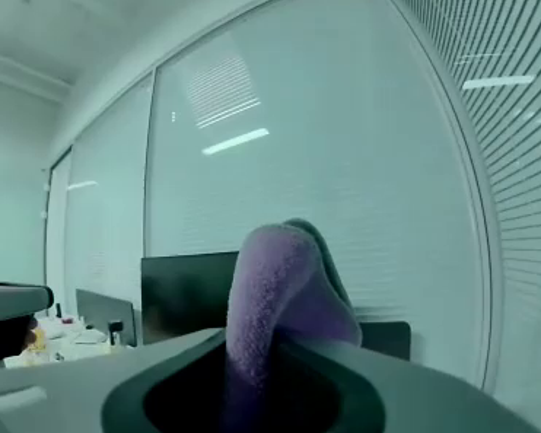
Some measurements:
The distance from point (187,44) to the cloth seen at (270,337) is 1561mm.
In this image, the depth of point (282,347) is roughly 85mm.
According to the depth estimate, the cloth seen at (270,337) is 90mm from the camera.
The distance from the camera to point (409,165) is 606mm.
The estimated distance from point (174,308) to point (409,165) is 867mm.
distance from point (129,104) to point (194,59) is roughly 627mm
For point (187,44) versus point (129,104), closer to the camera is point (187,44).
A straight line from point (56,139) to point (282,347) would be 3623mm long.
